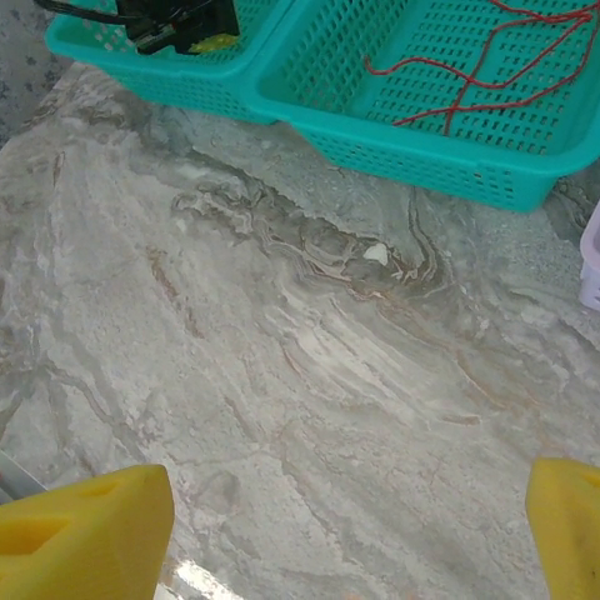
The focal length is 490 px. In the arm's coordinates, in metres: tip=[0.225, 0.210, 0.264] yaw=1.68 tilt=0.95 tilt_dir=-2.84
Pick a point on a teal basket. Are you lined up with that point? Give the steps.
Teal basket: pixel (501, 159)
Spot straight below the gripper: (454, 531)
Error right in the image ≈ 0.059 m
Error up in the image ≈ 0.191 m
Image right, in the arm's axes = (cos(yaw), sin(yaw)) = (cos(1.68), sin(1.68)) = (-0.109, 0.994)
Image up, in the arm's axes = (-sin(yaw), cos(yaw)) = (-0.994, -0.109)
Move = error right × image right + error up × image up = 0.059 × (-0.109, 0.994) + 0.191 × (-0.994, -0.109) = (-0.196, 0.038) m
Target = tip + move = (0.225, 0.210) + (-0.196, 0.038) = (0.029, 0.248) m
Length of the move = √((-0.196)² + 0.038²) = 0.200 m
Lined up (within 0.02 m)? 0.200 ≥ 0.02, so no
